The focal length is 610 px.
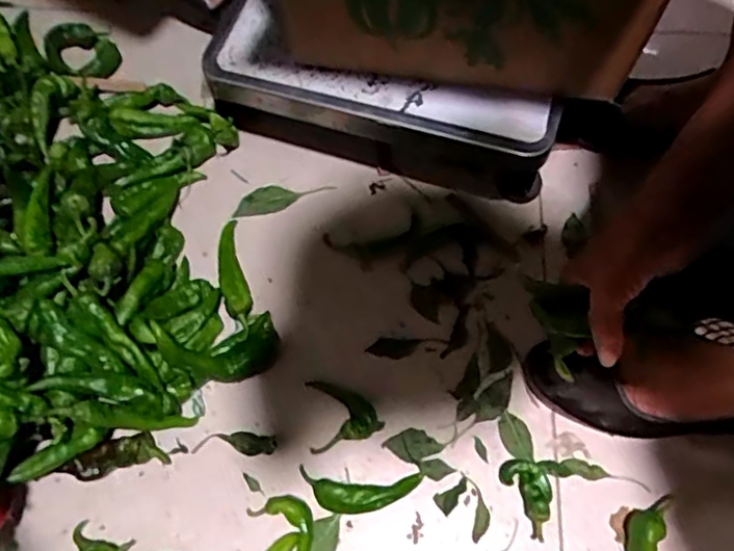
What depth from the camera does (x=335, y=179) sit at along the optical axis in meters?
0.624

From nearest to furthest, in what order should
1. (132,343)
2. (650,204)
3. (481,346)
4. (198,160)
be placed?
(650,204), (132,343), (481,346), (198,160)

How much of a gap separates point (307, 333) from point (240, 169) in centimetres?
19.5

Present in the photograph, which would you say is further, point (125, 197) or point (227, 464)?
point (125, 197)

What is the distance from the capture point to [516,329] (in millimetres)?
558

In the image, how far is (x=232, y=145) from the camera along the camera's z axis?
0.633 metres

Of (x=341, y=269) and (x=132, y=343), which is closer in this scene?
(x=132, y=343)

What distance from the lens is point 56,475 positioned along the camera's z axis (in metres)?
0.508

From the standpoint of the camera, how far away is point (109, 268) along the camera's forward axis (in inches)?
20.57

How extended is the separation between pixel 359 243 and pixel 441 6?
0.223m

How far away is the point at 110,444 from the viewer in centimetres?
50.1

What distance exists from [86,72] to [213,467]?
17.76 inches

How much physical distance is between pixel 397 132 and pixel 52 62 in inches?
15.53

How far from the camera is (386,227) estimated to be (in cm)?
59.8

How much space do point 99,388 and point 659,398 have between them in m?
0.443

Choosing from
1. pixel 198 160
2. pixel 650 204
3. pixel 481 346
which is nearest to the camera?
pixel 650 204

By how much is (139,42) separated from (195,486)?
493 millimetres

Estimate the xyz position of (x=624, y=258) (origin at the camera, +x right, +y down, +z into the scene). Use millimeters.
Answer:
(175, -12, 413)

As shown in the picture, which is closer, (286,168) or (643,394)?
(643,394)

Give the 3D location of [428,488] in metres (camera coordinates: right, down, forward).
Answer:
(0.051, 0.177, 0.505)

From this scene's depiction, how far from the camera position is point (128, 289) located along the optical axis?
512mm

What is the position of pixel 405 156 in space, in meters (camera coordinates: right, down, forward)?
(0.037, -0.114, 0.584)

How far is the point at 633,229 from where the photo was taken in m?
0.408
